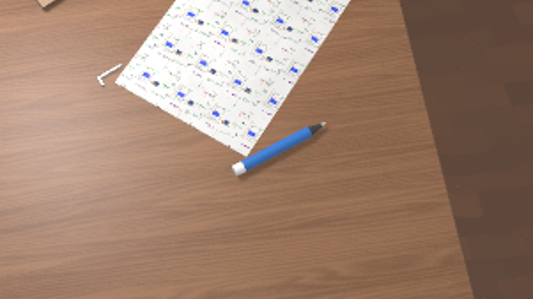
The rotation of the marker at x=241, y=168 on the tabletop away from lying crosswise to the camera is 30 degrees.
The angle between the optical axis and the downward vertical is 23 degrees.
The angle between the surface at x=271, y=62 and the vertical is 90 degrees.
